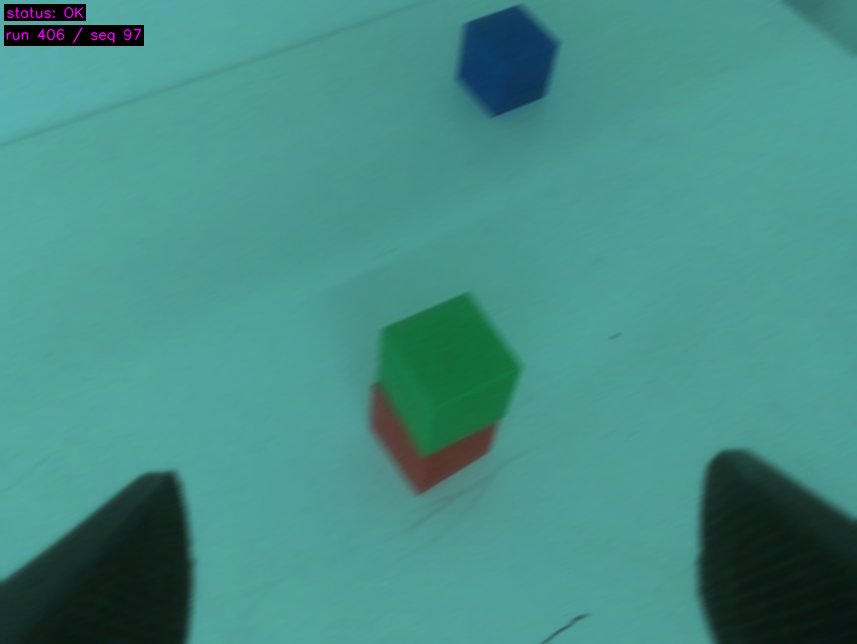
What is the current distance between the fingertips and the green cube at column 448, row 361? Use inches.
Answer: I estimate 10.7 inches.
